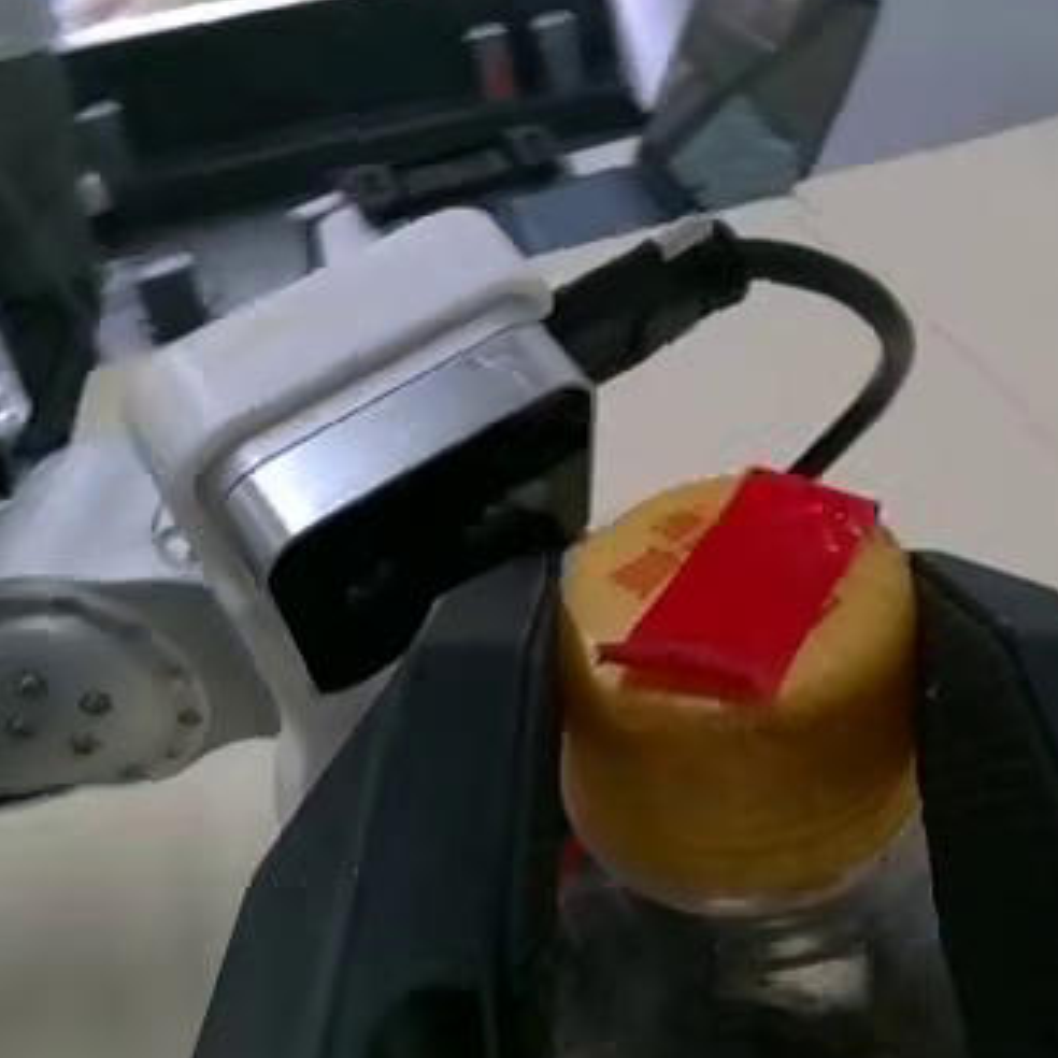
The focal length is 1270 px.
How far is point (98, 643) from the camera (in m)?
0.215
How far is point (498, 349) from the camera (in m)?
0.140
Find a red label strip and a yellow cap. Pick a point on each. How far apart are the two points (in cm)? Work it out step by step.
Red label strip: at (740, 604), depth ≈ 9.0 cm
Yellow cap: at (714, 798), depth ≈ 8.8 cm
Difference across the image ≈ 1.3 cm
Depth difference = 9.0 - 8.8 = 0.2 cm
Total distance = √(difference across the image² + depth difference²) = √(1.3² + 0.2²) = 1.3 cm
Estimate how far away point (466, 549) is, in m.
0.139
